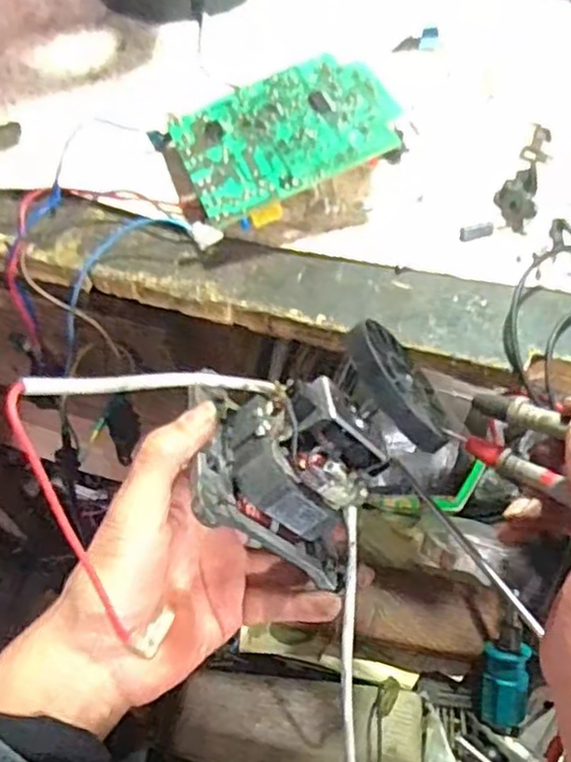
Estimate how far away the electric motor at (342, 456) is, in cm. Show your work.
Endpoints: (390, 332), (207, 525)
True size ≈ 12.6 cm
Size in the image = sqrt((390 - 207)^2 + (525 - 332)^2) = 266 px
Focal length ≈ 700 px
Depth = focal length * true size / size in the image = 700 * 12.6 / 266 = 33.2 cm
